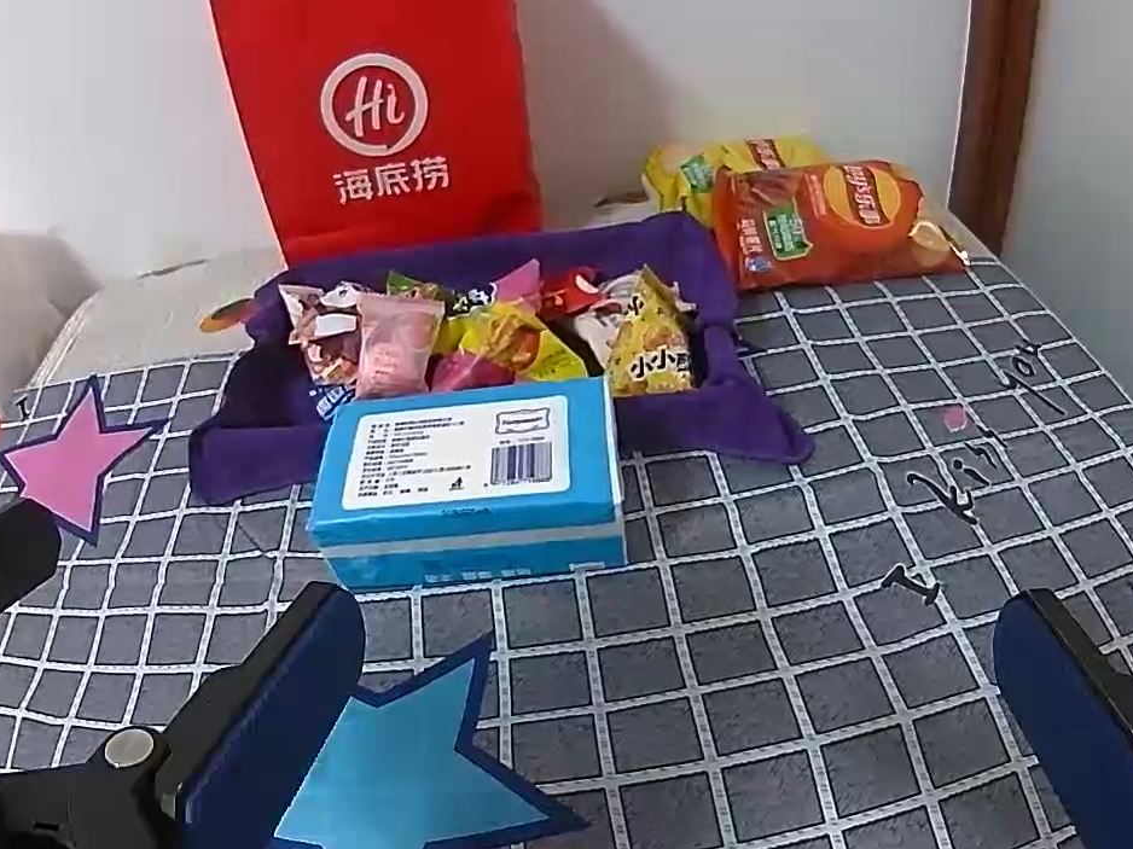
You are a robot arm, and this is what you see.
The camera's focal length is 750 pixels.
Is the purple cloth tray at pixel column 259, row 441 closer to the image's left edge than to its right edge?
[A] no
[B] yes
B
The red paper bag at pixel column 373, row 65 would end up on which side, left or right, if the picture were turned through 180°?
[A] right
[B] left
A
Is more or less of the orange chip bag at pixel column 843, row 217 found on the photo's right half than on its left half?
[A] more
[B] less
A
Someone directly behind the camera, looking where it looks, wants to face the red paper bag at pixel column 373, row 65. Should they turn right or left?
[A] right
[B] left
B
